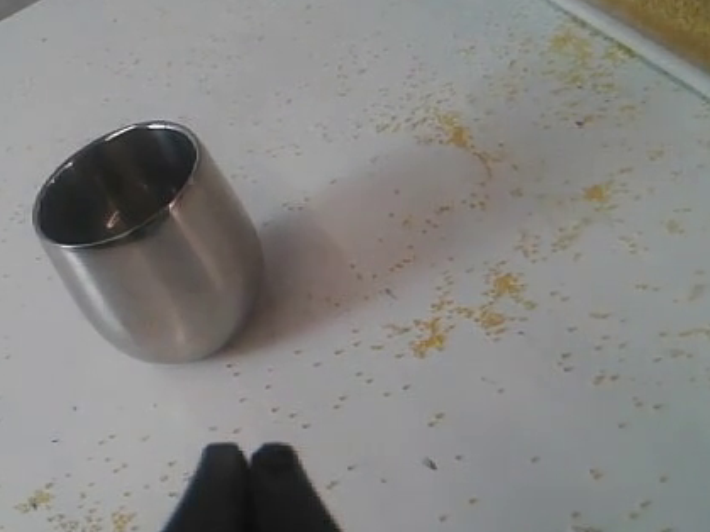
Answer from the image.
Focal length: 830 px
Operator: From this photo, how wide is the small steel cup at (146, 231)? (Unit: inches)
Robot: I'd put it at 2.7 in.
